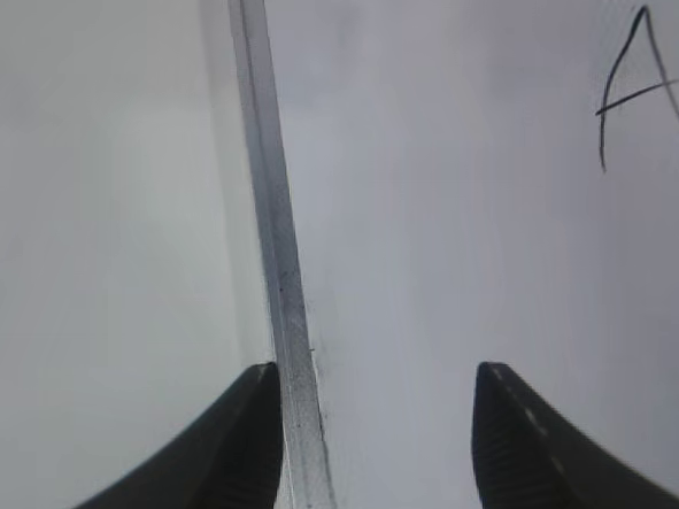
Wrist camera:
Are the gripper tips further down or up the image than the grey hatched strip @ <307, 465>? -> up
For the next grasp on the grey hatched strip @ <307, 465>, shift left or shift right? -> left
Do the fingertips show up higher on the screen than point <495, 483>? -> yes
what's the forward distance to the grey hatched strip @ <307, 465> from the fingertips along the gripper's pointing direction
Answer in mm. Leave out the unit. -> 103
